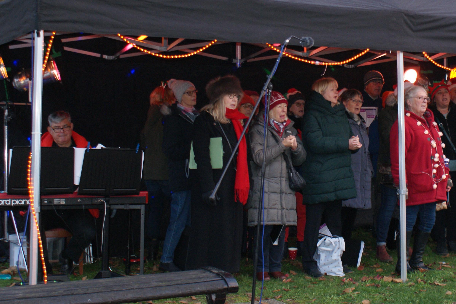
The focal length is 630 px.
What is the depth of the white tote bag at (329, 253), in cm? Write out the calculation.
Opposite edges: (329, 236), (329, 275)
True size ≈ 35.2 cm
Apparent size = 275 - 236 = 39 px
Distance = focal length * true size / apparent size = 630 * 35.2 / 39 = 568.6 cm
